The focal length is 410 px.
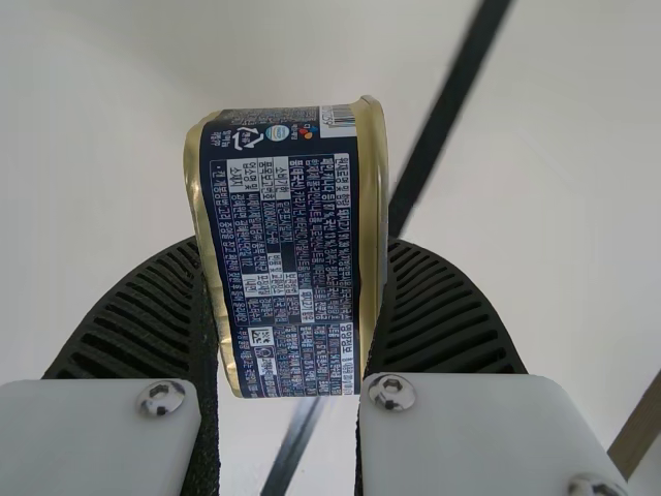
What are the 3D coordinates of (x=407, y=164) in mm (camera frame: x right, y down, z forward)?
(47, -51, 251)

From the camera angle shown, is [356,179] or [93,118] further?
[93,118]

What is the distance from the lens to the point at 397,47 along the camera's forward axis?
22.8 centimetres

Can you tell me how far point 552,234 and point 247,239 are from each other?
0.883ft

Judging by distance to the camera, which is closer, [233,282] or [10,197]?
[233,282]

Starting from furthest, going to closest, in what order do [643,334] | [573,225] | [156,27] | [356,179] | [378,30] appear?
[643,334] > [573,225] > [378,30] > [156,27] > [356,179]

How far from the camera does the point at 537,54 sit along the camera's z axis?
0.823 feet

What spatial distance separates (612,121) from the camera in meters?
0.28

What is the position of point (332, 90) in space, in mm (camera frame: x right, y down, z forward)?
(0, -88, 227)

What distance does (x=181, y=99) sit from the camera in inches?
8.23

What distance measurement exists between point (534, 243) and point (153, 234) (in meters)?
0.26

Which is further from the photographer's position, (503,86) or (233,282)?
(503,86)

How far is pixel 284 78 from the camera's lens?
21.8 cm

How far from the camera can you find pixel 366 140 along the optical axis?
3.53 inches

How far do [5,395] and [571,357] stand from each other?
1.261ft

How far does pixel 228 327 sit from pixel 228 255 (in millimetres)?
21

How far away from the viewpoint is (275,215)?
94mm

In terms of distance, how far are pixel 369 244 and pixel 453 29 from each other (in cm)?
19.5

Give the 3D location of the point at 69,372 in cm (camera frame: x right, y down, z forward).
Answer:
(-4.8, 2.3, 7.3)

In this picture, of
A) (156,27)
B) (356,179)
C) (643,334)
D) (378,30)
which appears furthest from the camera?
(643,334)

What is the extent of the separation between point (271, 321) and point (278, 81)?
0.514ft

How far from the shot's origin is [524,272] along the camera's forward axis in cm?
29.9

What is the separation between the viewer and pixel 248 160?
8.9 cm
